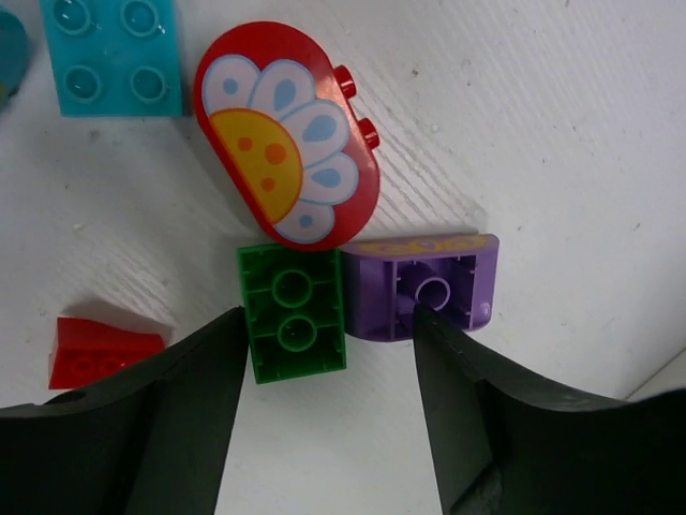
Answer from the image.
If the purple brick near column 444, row 273 were shoved sideways into the green lego near column 289, row 287, which side of the purple brick near column 444, row 273 would take the hit, right or left, as the camera sees it? Answer: left
If the green lego near column 289, row 287 and the purple brick near column 444, row 273 traded places, would the purple brick near column 444, row 273 end up to the right or left of the green lego near column 289, row 287? Answer: left
